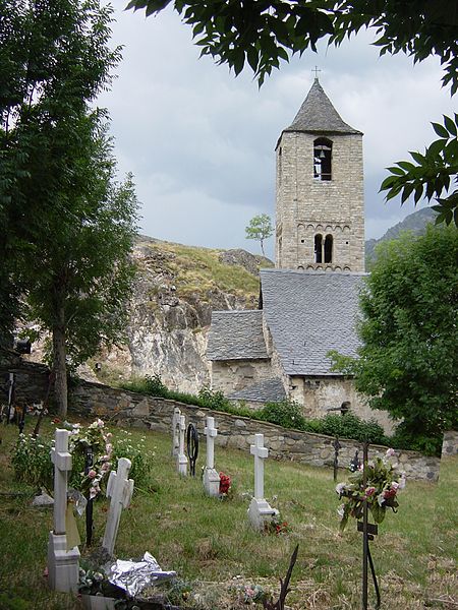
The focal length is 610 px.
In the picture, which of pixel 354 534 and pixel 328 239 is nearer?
pixel 354 534

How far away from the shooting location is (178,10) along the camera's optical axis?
3.09 m

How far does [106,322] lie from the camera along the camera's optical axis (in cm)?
1909

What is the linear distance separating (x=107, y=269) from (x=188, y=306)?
18.3m

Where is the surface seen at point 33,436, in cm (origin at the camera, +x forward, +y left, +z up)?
(1023, 330, -222)

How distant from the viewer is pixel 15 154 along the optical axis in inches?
299

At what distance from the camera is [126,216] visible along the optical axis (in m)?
18.8

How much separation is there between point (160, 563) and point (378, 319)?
14099mm

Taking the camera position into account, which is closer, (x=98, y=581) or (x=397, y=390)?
(x=98, y=581)

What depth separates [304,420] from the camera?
727 inches

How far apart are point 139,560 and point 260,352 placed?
66.4 ft

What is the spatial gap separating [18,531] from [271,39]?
5297mm

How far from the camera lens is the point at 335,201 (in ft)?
117

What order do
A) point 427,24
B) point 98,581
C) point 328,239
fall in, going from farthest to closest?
point 328,239 → point 98,581 → point 427,24

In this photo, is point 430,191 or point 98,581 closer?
point 430,191

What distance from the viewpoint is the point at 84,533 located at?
6512 mm

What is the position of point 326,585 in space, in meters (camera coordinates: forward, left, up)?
(5.31, -0.85, -2.45)

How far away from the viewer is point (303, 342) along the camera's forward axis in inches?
920

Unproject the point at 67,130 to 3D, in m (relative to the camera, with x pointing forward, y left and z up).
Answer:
(8.21, 2.18, 2.36)

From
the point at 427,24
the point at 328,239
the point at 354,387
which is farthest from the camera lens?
the point at 328,239

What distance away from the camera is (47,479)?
26.9 feet

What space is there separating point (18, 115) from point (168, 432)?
12.0 metres

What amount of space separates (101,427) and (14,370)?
475 inches
